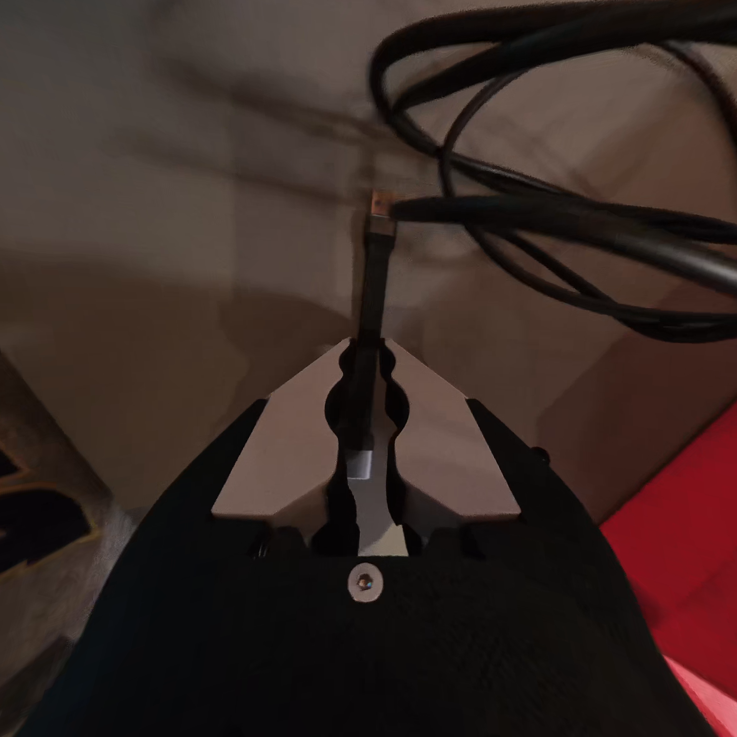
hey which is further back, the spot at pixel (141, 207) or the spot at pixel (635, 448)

The spot at pixel (635, 448).

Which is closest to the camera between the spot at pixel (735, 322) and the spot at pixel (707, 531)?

The spot at pixel (735, 322).

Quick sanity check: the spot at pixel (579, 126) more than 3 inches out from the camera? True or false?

True.

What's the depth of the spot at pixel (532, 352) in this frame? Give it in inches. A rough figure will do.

6 inches.

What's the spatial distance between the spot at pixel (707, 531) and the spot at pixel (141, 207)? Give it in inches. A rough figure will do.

11 inches.

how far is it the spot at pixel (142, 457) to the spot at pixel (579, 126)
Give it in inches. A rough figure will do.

11 inches.

